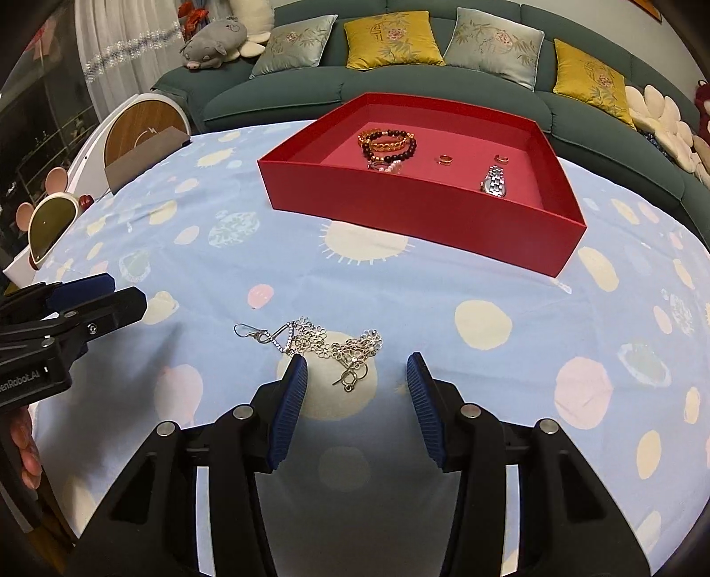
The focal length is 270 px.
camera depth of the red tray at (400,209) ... 7 inches
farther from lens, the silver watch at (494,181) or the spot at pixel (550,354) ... the silver watch at (494,181)
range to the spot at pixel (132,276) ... 8 inches
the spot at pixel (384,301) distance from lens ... 6 inches
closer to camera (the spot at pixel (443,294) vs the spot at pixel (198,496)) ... the spot at pixel (198,496)
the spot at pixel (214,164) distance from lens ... 13 inches
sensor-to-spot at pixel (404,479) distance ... 4 inches
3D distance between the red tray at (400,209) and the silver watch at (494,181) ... 4 inches
